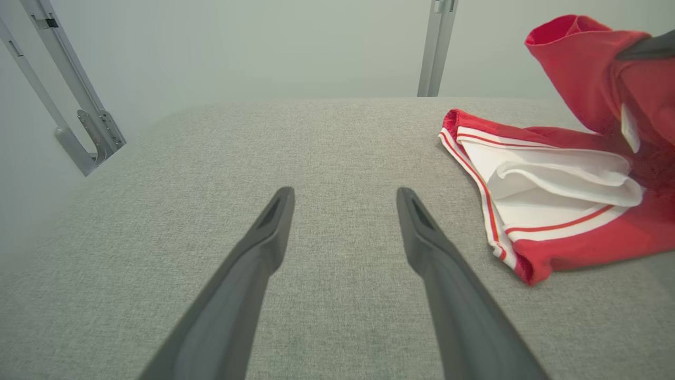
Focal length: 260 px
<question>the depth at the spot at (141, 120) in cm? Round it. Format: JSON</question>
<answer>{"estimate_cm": 83}</answer>
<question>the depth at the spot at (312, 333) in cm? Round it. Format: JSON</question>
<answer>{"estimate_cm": 16}</answer>
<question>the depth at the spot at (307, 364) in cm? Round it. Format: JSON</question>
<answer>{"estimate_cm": 15}</answer>
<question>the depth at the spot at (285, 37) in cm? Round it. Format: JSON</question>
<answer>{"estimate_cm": 68}</answer>
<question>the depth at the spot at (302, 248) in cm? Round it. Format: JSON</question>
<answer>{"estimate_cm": 21}</answer>
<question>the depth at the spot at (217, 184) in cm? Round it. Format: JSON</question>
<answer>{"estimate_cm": 27}</answer>
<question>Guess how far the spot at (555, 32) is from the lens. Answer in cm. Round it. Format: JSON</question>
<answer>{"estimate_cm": 21}</answer>
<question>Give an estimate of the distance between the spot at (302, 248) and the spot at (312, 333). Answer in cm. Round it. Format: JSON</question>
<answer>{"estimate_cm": 6}</answer>
